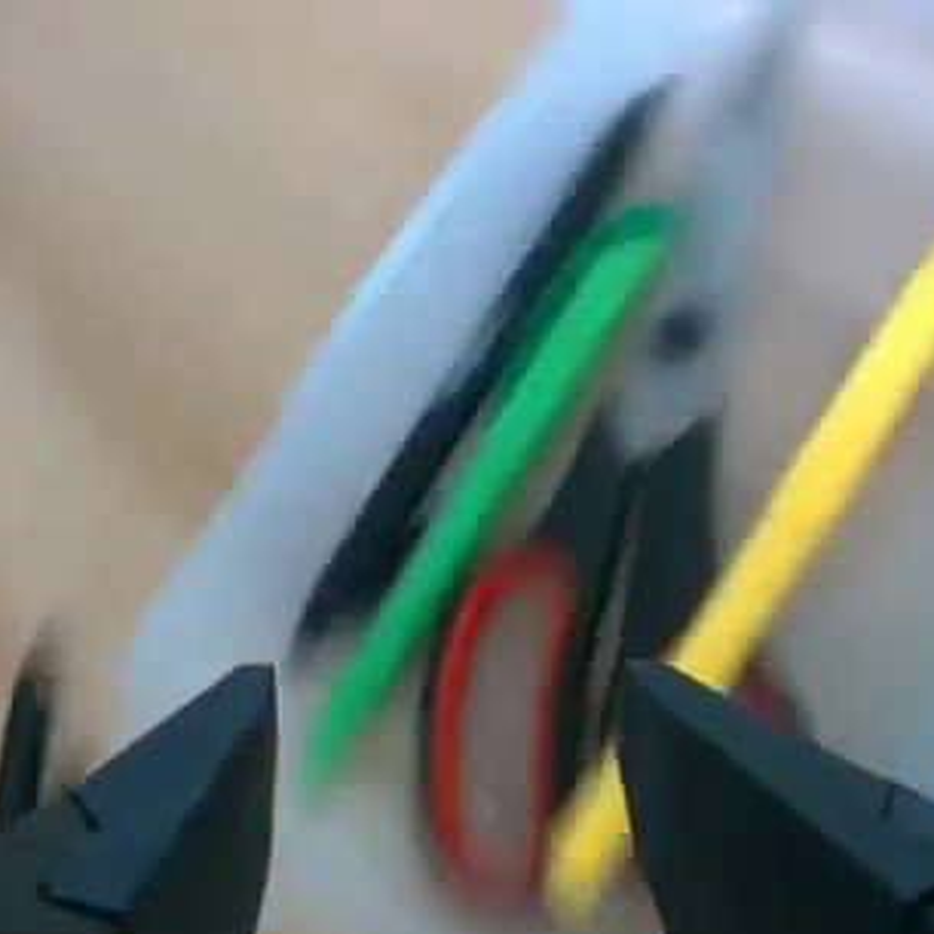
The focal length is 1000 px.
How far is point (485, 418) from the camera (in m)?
0.209
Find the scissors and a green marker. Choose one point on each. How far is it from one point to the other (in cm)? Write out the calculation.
Scissors: at (574, 607), depth ≈ 19.9 cm
Green marker: at (613, 264), depth ≈ 20.2 cm
Gap across the image ≈ 7.0 cm
Depth gap = 20.2 - 19.9 = 0.3 cm
Total distance = √(gap across the image² + depth gap²) = √(7.0² + 0.3²) = 7.0 cm
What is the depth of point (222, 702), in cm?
9.2
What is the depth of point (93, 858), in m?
0.064
